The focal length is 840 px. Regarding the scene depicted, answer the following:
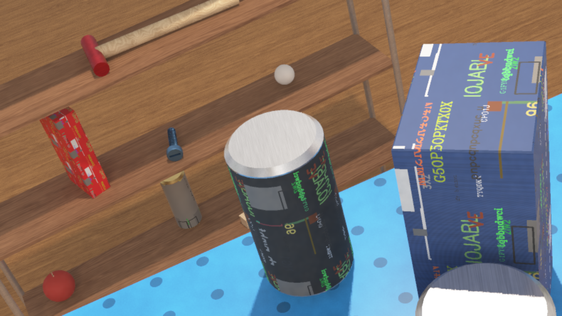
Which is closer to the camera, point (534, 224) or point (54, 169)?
point (534, 224)

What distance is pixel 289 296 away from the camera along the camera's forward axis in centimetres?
59.5

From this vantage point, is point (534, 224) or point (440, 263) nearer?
point (534, 224)

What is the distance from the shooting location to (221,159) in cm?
225.4

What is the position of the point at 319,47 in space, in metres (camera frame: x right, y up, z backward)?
(0.119, 0.340, -2.570)

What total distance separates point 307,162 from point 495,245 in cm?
13.4

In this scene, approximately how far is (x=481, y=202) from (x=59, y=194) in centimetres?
123.9

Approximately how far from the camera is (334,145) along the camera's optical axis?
182.7 centimetres

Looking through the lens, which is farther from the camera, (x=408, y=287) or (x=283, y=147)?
(x=408, y=287)

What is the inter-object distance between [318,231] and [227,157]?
7.8 centimetres

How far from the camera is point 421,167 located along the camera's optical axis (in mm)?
411

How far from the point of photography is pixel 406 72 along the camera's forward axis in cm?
236.8

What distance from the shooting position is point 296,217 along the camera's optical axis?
21.14 inches

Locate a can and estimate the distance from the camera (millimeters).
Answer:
(291, 201), 528 millimeters

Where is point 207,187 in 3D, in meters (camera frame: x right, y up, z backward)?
(-0.191, -0.076, -2.179)

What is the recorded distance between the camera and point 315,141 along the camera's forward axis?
0.525m

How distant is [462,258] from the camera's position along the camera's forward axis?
44.7 cm

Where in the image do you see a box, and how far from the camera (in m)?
(477,159), 0.398 m

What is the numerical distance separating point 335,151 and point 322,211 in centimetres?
126.9
